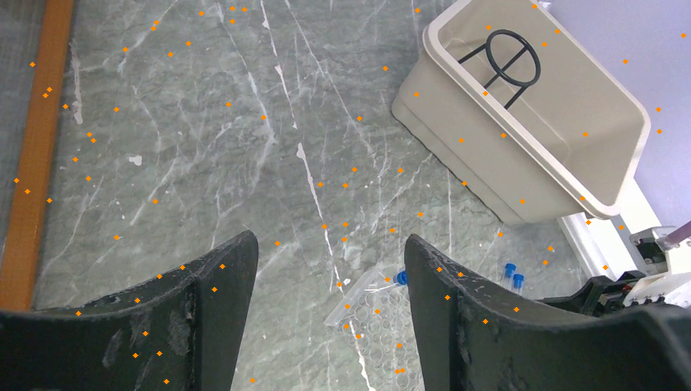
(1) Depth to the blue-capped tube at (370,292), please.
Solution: around 15.9 inches
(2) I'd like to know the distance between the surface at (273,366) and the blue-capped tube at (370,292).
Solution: around 5.1 inches
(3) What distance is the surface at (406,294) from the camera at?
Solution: around 16.5 inches
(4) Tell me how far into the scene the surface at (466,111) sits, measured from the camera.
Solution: around 15.5 inches
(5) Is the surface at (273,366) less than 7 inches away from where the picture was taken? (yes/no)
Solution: no
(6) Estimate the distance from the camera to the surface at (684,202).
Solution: around 24.5 inches
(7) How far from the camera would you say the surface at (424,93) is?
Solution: around 16.5 inches
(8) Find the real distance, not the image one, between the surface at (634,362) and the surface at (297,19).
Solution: around 21.4 inches
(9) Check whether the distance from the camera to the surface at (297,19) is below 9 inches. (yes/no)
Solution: no
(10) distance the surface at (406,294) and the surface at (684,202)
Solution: around 23.0 inches
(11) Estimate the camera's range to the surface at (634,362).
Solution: around 1.4 inches
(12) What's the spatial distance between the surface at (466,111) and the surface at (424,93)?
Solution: around 2.2 inches
